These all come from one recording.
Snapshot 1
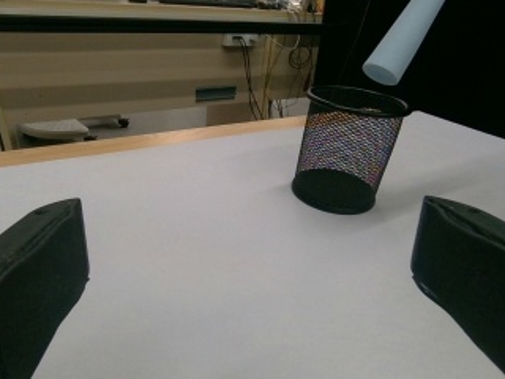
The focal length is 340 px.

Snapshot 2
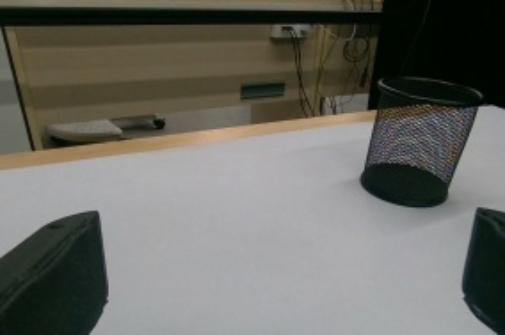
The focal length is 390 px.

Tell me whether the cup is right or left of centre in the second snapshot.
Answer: right
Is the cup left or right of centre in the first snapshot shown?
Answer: right
